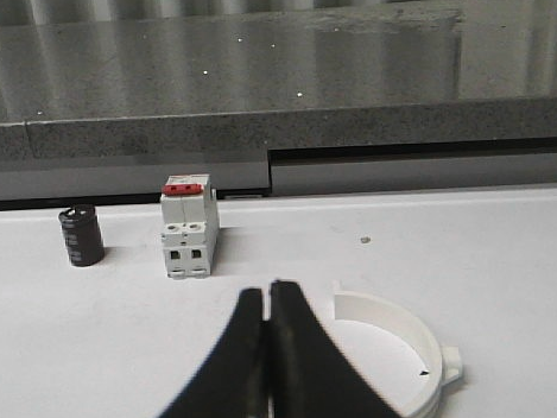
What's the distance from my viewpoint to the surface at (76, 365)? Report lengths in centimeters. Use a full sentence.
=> The depth of the surface at (76, 365) is 39.7 centimeters.
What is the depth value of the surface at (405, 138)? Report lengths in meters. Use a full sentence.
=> The z-distance from the camera to the surface at (405, 138) is 0.554 meters.
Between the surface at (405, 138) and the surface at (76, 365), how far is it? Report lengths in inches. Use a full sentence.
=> From the surface at (76, 365) to the surface at (405, 138) it is 13.6 inches.
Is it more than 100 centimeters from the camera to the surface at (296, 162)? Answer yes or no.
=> No.
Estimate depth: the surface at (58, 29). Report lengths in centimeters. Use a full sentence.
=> Measured from the camera, the surface at (58, 29) is 103.4 centimeters away.
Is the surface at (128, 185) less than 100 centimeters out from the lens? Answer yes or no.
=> Yes.
